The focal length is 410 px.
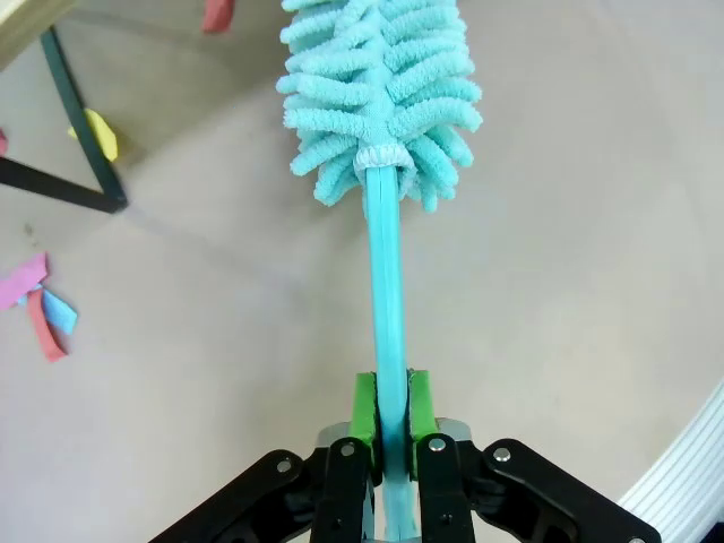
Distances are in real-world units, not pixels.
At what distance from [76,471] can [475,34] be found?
0.40 m

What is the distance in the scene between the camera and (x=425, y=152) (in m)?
0.13

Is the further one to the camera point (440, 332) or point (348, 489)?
point (440, 332)

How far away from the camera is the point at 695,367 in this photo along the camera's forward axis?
0.877 ft

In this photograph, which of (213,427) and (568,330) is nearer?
(213,427)

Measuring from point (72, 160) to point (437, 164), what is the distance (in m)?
0.22

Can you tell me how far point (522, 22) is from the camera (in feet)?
0.79

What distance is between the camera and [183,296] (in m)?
0.21

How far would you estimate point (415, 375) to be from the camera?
0.458 ft

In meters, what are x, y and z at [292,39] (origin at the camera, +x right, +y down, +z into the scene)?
(-0.026, -0.084, 0.126)

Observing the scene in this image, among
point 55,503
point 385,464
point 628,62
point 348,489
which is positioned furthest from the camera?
point 628,62

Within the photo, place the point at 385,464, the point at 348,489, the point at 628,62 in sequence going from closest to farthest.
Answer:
the point at 348,489 → the point at 385,464 → the point at 628,62

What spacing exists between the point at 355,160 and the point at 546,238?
16.9 cm

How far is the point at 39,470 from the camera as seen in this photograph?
0.20m

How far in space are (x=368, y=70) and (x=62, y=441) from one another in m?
0.28

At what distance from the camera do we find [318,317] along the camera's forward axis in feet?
0.74

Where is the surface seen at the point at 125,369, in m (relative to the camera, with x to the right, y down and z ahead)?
(-0.144, 0.054, 0.211)

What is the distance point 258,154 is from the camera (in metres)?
0.22

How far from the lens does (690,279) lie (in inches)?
10.37

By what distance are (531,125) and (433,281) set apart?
4.82 inches

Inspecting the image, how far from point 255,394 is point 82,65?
0.25 m

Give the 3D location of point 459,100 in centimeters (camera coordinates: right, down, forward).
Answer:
(2.9, -5.6, 11.9)

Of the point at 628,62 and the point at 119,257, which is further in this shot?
the point at 628,62
